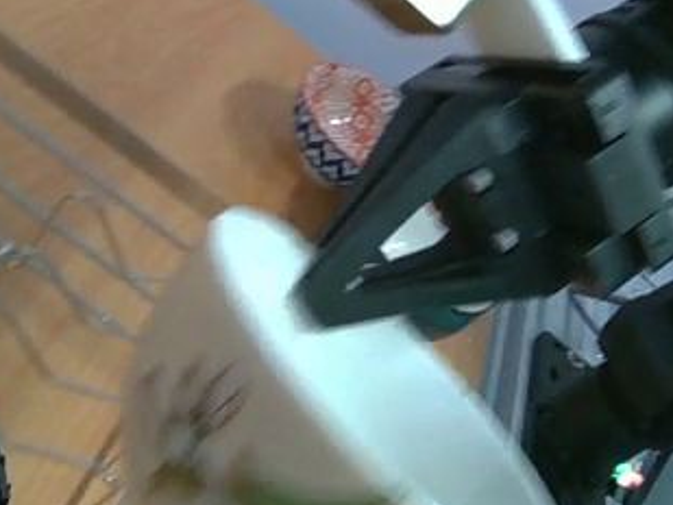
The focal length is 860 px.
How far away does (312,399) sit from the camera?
16.3cm

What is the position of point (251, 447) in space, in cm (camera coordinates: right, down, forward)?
(-1.6, 3.7, 16.8)

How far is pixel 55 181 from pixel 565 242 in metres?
0.326

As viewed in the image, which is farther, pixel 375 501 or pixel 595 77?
pixel 595 77

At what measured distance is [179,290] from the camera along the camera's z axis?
19.6cm

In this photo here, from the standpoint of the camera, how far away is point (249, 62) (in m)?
0.682

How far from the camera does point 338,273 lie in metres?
0.250

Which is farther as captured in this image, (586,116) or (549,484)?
(549,484)

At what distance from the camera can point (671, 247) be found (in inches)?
9.54

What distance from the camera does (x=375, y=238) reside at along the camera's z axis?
0.249 meters

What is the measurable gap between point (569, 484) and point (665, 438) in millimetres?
75

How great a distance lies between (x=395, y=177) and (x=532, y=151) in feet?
0.136

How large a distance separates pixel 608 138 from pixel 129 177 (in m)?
0.356

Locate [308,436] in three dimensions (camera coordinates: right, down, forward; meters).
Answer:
(-0.005, 0.033, 0.162)

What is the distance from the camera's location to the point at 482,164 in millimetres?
246

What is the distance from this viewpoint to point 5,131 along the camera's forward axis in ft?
1.589

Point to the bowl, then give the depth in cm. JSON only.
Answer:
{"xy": [312, 473], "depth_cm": 16.2}
